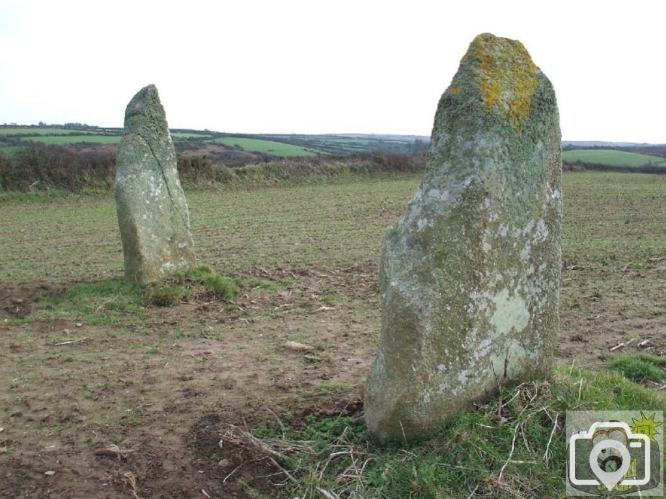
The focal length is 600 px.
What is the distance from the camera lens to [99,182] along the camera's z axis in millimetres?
24693

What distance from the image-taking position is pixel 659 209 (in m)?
19.9

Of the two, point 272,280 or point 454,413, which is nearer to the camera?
point 454,413

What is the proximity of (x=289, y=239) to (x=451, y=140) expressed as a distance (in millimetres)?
10379

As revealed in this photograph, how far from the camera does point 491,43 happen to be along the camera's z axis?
452 centimetres

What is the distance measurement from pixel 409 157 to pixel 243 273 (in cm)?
2763

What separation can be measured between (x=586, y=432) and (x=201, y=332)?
5065 mm

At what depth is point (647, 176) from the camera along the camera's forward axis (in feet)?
122

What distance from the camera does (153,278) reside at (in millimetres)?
9494

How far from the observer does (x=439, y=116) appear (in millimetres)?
4433

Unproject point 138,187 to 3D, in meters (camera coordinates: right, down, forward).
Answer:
(-3.11, -0.99, 9.55)

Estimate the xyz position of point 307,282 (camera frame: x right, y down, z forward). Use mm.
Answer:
(-439, 562, 10305)

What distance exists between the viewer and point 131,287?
30.8 ft

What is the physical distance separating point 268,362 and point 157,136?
5208 mm

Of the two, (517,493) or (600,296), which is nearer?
(517,493)

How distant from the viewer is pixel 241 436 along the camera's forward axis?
471cm

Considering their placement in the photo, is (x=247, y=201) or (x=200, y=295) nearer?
(x=200, y=295)

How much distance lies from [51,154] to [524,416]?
24720mm

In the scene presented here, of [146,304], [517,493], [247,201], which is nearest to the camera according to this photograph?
[517,493]

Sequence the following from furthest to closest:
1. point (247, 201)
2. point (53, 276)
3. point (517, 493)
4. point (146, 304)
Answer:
1. point (247, 201)
2. point (53, 276)
3. point (146, 304)
4. point (517, 493)

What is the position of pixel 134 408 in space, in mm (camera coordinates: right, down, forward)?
(-1842, 1474, 5536)

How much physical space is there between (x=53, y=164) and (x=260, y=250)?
1491cm

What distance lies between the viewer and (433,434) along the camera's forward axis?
428 centimetres
